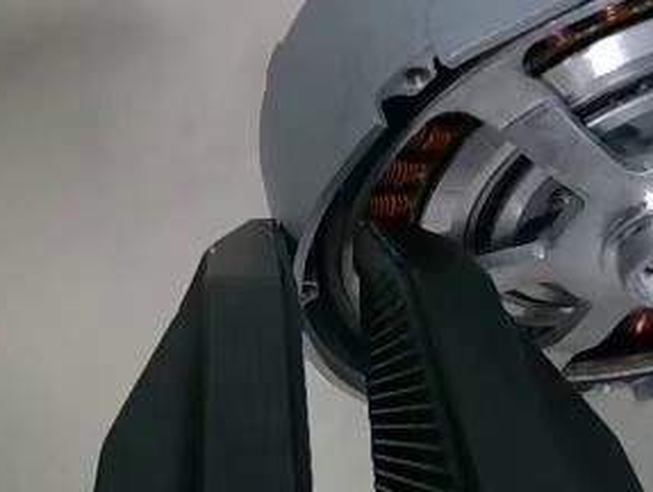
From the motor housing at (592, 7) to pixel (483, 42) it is 1.0 cm.
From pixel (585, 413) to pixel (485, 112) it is 3.0 cm.
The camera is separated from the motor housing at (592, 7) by 7.6 cm.
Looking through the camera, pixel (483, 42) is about 7.5 cm away.
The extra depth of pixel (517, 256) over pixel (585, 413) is 3.2 cm.
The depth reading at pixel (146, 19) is 19.7 cm.
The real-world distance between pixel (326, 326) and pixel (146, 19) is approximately 11.7 cm.
